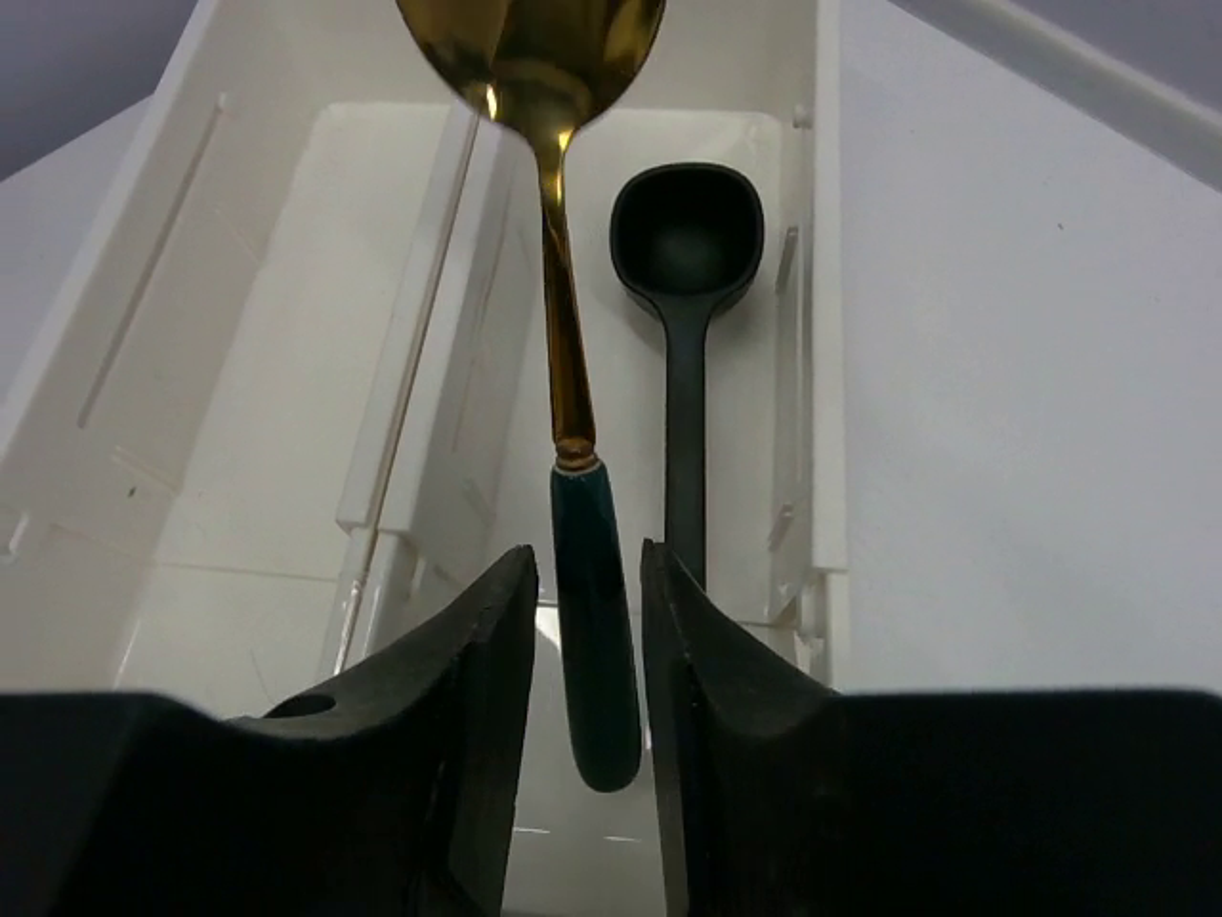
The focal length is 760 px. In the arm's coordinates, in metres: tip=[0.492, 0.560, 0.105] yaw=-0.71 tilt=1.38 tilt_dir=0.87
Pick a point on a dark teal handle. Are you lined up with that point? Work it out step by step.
Dark teal handle: pixel (596, 631)
Spot straight below the gripper: (588, 561)
Offset right in the picture ≈ 0.001 m
Offset up in the picture ≈ -0.012 m
Picture right, in the arm's axes = (cos(yaw), sin(yaw)) = (cos(-0.71), sin(-0.71)) = (0.758, -0.652)
Picture up, in the arm's axes = (-sin(yaw), cos(yaw)) = (0.652, 0.758)
Move = offset right * picture right + offset up * picture up = 0.001 * (0.758, -0.652) + (-0.012) * (0.652, 0.758) = (-0.007, -0.010) m
Target = tip + move = (0.492, 0.560) + (-0.007, -0.010) = (0.485, 0.550) m
Length of the move = sqrt((-0.007)^2 + (-0.010)^2) = 0.012 m
Lined up (within 0.02 m)? 0.012 < 0.02, so yes
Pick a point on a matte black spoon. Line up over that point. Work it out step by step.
Matte black spoon: pixel (686, 306)
Spot straight below the gripper: (588, 561)
Offset right in the picture ≈ 0.025 m
Offset up in the picture ≈ 0.087 m
Picture right, in the arm's axes = (cos(yaw), sin(yaw)) = (cos(-0.71), sin(-0.71)) = (0.758, -0.652)
Picture up, in the arm's axes = (-sin(yaw), cos(yaw)) = (0.652, 0.758)
Move = offset right * picture right + offset up * picture up = 0.025 * (0.758, -0.652) + 0.087 * (0.652, 0.758) = (0.076, 0.050) m
Target = tip + move = (0.492, 0.560) + (0.076, 0.050) = (0.568, 0.610) m
Length of the move = sqrt(0.076^2 + 0.050^2) = 0.091 m
Lined up before moving (within 0.02 m)? 0.091 >= 0.02, so no
